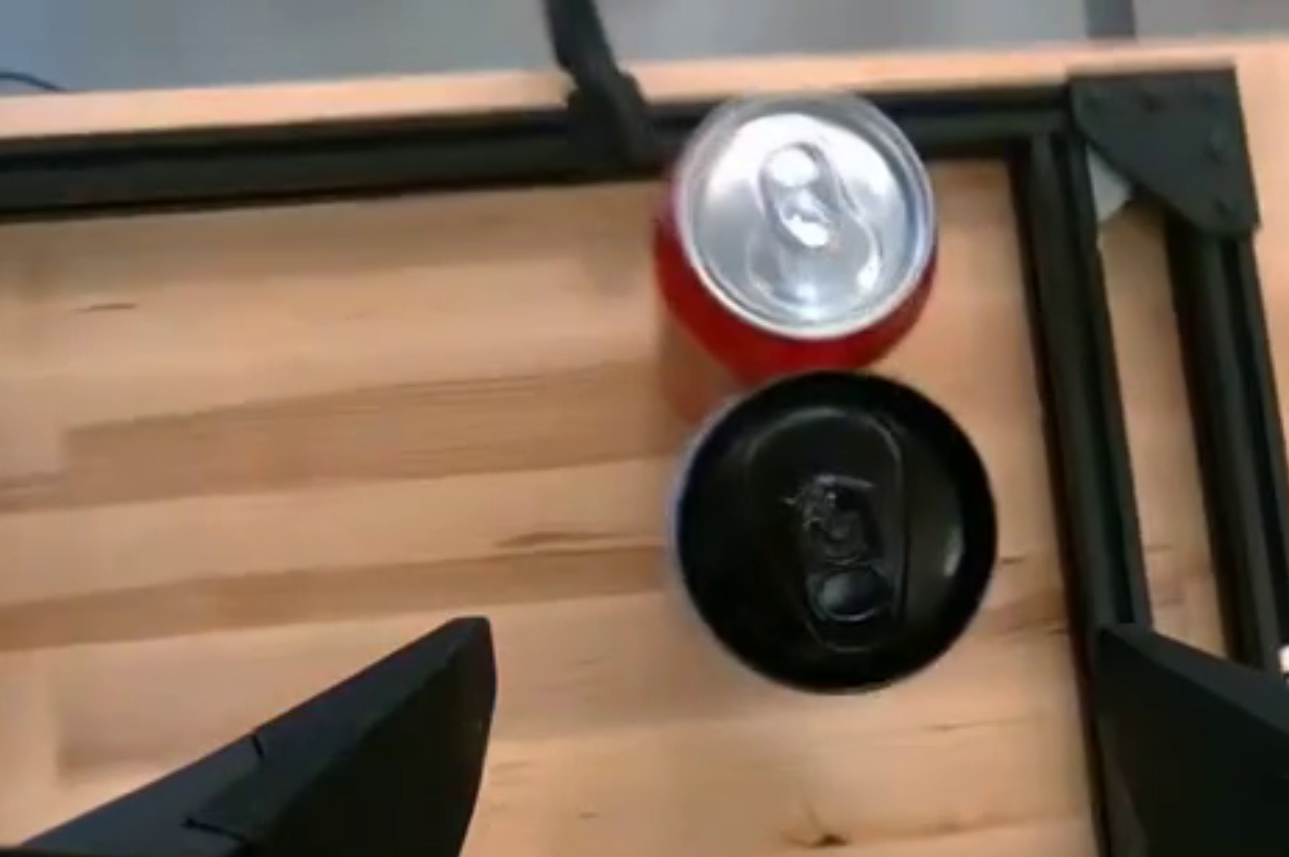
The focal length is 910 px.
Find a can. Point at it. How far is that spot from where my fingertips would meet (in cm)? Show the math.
Where the fingertips would meet: at (817, 654), depth ≈ 10.9 cm
Can: at (797, 212), depth ≈ 18.8 cm
Ahead = object depth - fingertip depth = 18.8 - 10.9 = 7.9 cm
Right of the fingertips ≈ 0.4 cm
Down from the fingertips ≈ -7.9 cm
Straight-line distance = √(ahead² + right² + down²) = √(7.9² + 0.4² + (-7.9)²) = 11.2 cm
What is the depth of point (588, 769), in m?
0.294
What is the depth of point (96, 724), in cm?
28.4
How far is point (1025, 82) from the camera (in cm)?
31.3
